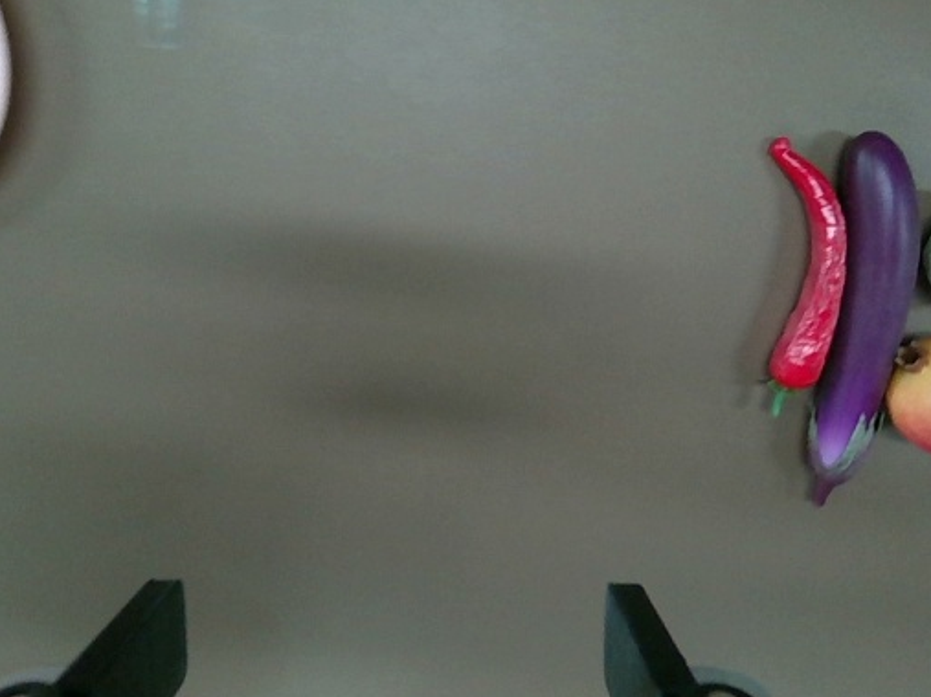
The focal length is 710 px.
fingers to the purple eggplant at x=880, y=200 forward along the gripper's pointing direction:
27.5 cm.
the purple eggplant in-plane gripper correction:
27.5 cm to the right; 11.6 cm up.
fingertip plane to the red chili pepper:
29.6 cm.
the red chili pepper sideways distance from gripper:
24.1 cm to the right.
